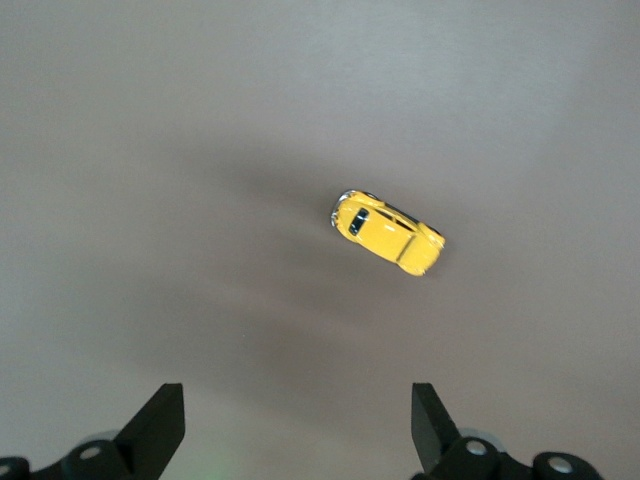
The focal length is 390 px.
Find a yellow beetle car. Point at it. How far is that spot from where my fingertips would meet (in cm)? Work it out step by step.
Where the fingertips would meet: pixel (298, 390), depth ≈ 16.4 cm
Yellow beetle car: pixel (370, 222), depth ≈ 34.9 cm
Ahead = object depth - fingertip depth = 34.9 - 16.4 = 18.5 cm
Right of the fingertips ≈ 5.3 cm
Down from the fingertips ≈ -8.2 cm
Total distance = √(ahead² + right² + down²) = √(18.5² + 5.3² + (-8.2)²) = 20.9 cm
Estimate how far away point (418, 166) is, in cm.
35.9
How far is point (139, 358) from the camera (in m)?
0.46
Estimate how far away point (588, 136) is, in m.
0.34
